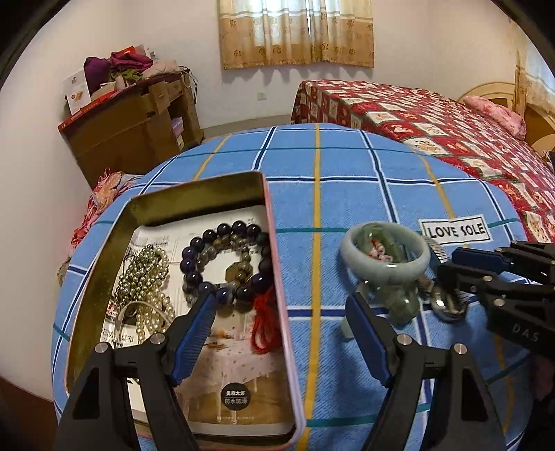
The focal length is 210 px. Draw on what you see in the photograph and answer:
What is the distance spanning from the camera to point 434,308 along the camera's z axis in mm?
124

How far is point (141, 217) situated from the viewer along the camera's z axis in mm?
196

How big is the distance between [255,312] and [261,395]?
2.29 inches

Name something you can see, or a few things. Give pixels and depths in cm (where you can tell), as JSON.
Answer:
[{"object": "dark bead bracelet", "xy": [225, 264]}, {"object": "open pink tin", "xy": [278, 278], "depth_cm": 11.0}, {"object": "pale jade bangle", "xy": [385, 257]}, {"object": "pearl necklace", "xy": [146, 288]}, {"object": "red quilt", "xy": [434, 121], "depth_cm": 43.1}]

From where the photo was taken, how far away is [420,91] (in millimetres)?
1057

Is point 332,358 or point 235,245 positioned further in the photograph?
point 235,245

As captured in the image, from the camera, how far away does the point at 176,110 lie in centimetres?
136.0

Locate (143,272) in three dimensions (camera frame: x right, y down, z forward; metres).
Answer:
(-0.113, 0.027, 0.149)

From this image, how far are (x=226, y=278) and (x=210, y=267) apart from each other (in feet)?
0.07

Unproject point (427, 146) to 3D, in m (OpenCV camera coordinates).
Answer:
(0.305, -0.192, 0.334)

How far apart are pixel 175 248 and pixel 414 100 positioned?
1.11 metres

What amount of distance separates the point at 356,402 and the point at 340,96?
0.84m

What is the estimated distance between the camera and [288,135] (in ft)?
1.05

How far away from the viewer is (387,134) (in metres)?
0.42

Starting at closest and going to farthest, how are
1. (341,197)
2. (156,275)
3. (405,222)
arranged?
1. (156,275)
2. (405,222)
3. (341,197)

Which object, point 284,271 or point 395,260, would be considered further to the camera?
point 284,271

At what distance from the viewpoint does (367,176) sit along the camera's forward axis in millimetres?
233

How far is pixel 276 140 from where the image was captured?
0.31 metres
